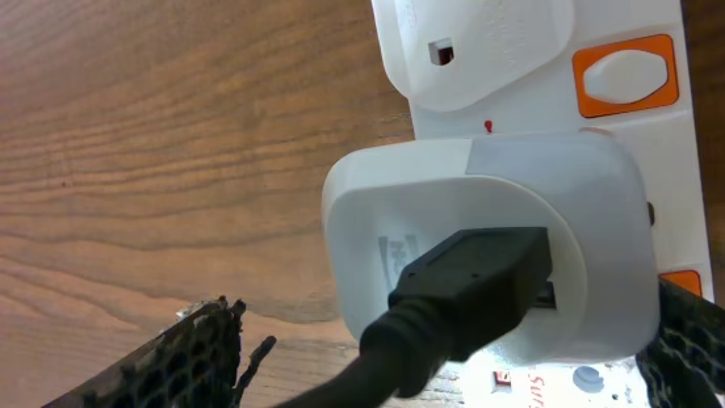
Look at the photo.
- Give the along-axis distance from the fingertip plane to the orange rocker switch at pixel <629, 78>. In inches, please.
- Roughly 0.8 in.
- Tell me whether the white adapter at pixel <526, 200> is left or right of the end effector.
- I'm going with right.
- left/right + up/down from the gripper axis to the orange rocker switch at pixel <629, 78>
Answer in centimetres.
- Move 4.7 cm to the right and 5.1 cm up.
